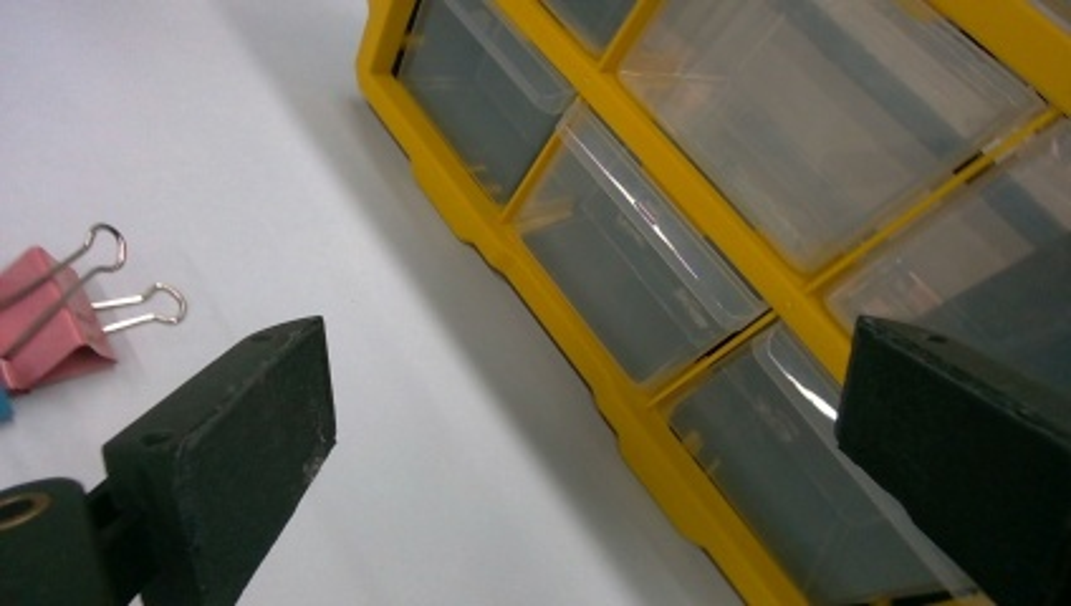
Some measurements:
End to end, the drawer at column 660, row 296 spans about 111 mm.
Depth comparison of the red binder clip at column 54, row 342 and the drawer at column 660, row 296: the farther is the drawer.
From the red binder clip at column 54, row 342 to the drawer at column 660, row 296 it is 220 mm.
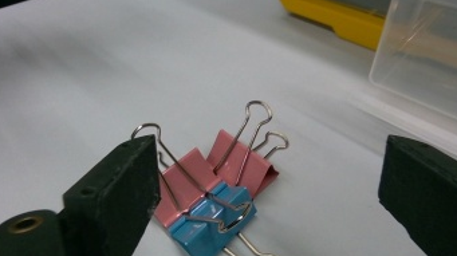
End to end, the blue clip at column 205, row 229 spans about 45 mm.
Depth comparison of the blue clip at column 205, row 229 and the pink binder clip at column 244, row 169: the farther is the pink binder clip.
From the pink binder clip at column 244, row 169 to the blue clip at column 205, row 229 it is 41 mm.
